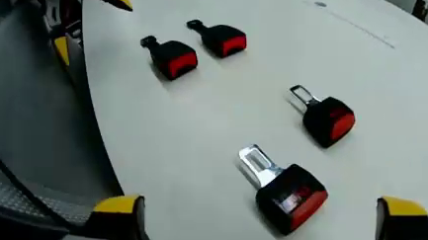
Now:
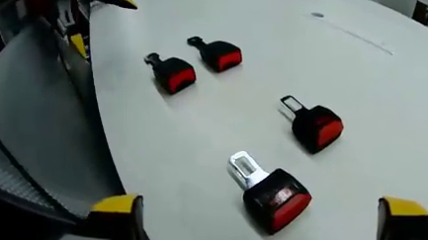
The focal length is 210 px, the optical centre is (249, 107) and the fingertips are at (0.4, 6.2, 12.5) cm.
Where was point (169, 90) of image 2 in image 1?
[168, 75]
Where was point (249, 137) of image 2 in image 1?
[258, 130]
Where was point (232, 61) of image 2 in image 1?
[237, 47]
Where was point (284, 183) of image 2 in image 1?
[301, 180]
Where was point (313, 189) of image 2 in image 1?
[328, 185]
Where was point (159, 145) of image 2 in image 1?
[158, 135]
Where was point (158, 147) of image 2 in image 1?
[157, 138]
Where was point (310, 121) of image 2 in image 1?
[324, 114]
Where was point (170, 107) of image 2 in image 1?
[170, 94]
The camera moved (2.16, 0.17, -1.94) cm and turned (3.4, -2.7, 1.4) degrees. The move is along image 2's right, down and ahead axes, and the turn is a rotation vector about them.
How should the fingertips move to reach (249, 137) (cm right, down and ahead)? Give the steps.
In image 1: (258, 130)
Lens distortion: small
With the camera's turn undone = (258, 130) rotated by (-3.4, 2.7, -1.4) degrees = (269, 142)
Disparity in x = 269 − 249 = 20 px
Pixels from centre = 269 − 249 = 20 px
Depth = (focal length × move right − pixels from centre × move ahead) / disparity = (210 × 2.16 − 20 × (-1.94)) / 20 = (453.6 − (-38.8)) / 20 = 492.4 / 20 = 24.6 cm
Right of the camera = (x − centre x) × depth / focal length = (249 − 249) × 24.6 / 210 = 0.0 cm
Down from the camera = (y − centre y) × depth / focal length = (137 − 107) × 24.6 / 210 = 3.5 cm
Offset = (right, down, depth) − fingertips = (0.0, 3.5, 24.6) − (0.4, 6.2, 12.5) = (-0.4, -2.7, 12.1) cm
Would the fingertips close on that exact spot? no
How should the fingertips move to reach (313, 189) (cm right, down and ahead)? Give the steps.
In image 1: (328, 185)
Lens distortion: large, but it mostly cancels out here
With the camera's turn undone = (328, 185) rotated by (-3.4, 2.7, -1.4) degrees = (344, 199)
Disparity in x = 344 − 313 = 31 px
Pixels from centre = 344 − 249 = 95 px
Depth = (focal length × move right − pixels from centre × move ahead) / disparity = (210 × 2.16 − 95 × (-1.94)) / 31 = (453.6 − (-184.3)) / 31 = 637.9 / 31 = 20.6 cm
Right of the camera ≈ 6.9 cm
Down from the camera ≈ 8.7 cm
Offset = (right, down, depth) − fingertips = (6.9, 8.7, 20.6) − (0.4, 6.2, 12.5) = (6.5, 2.5, 8.1) cm
Would the fingertips close on that exact spot? no
